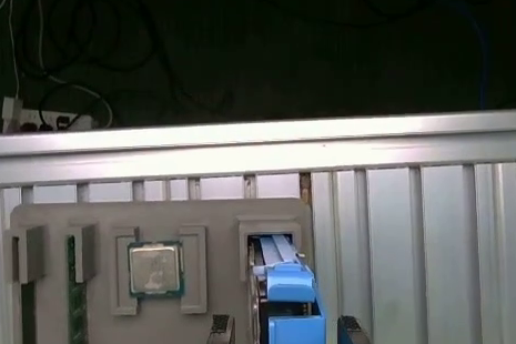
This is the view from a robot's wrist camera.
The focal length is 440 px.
If the arm adds an item to the left end of the row formed by the disk and the processor chip at (x=154, y=269), which one does it go next to, the disk or the processor chip at (x=154, y=269)?
A) the processor chip
B) the disk
-> A
If a photographer sorted just the processor chip at (x=154, y=269) and the disk into near and far layers, would the disk go in the background or the foreground?
A) the foreground
B) the background
-> A
Would sliding the disk a little leftward in the image bring it nearer to the processor chip at (x=154, y=269)?
A) no
B) yes
-> B
